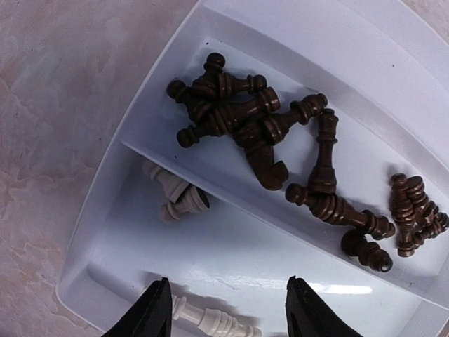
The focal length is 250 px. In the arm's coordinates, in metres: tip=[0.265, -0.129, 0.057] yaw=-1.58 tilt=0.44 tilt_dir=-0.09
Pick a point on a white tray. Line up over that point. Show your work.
White tray: pixel (106, 210)
Spot straight below the gripper: (225, 253)
Gap right in the picture ≈ -0.072 m
Gap up in the picture ≈ 0.026 m
Picture right, in the arm's axes = (cos(yaw), sin(yaw)) = (cos(-1.58), sin(-1.58)) = (-0.009, -1.000)
Picture up, in the arm's axes = (-sin(yaw), cos(yaw)) = (1.000, -0.009)
Move = gap right · picture right + gap up · picture up = -0.072 · (-0.009, -1.000) + 0.026 · (1.000, -0.009) = (0.027, 0.072) m
Goal = tip + move = (0.265, -0.129) + (0.027, 0.072) = (0.292, -0.057) m
Length of the move = √(0.027² + 0.072²) = 0.077 m
Lined up before moving (within 0.02 m)? 0.077 ≥ 0.02, so no
